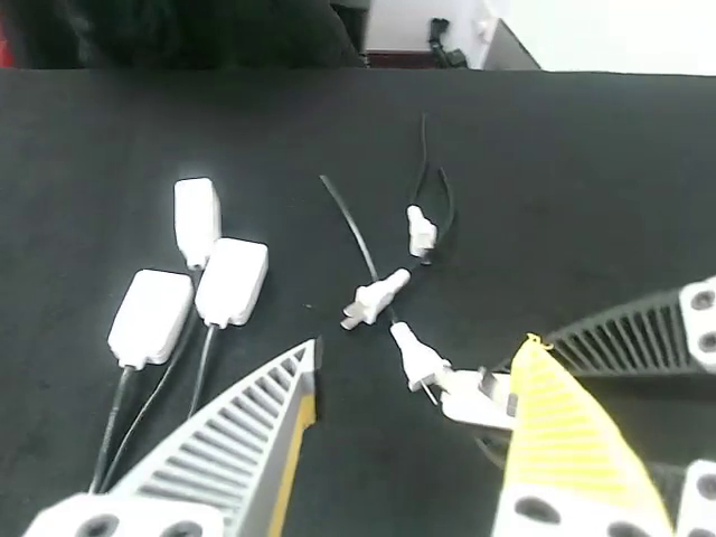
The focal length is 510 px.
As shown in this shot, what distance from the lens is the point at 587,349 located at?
0.15 meters

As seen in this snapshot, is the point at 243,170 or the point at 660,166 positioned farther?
the point at 660,166

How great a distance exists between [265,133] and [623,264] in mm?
276

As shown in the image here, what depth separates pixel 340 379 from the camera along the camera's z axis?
278 millimetres

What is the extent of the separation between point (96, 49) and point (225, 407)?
1.408ft

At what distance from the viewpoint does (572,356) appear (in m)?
0.15

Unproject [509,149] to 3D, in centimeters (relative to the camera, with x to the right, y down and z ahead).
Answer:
(13.3, -9.1, 41.4)

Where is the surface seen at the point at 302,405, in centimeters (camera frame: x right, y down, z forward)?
(-0.9, 3.1, 11.1)

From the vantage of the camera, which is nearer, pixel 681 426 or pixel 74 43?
pixel 681 426

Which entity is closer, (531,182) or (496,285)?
(496,285)

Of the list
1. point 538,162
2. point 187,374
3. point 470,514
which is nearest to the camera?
point 470,514

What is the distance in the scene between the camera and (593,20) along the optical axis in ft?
3.28

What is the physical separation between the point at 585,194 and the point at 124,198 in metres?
0.33

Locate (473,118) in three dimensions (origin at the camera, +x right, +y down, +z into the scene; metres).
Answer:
(0.109, -0.122, 0.434)

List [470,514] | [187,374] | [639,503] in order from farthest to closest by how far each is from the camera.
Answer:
[187,374] → [470,514] → [639,503]

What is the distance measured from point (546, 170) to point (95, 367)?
0.34m

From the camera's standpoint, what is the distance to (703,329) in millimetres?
128

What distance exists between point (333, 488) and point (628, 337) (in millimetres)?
158

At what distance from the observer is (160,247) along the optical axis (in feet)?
1.05

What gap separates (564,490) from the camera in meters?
0.08

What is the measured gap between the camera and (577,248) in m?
0.35

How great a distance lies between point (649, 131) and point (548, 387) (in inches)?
17.09

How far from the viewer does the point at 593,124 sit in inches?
17.56
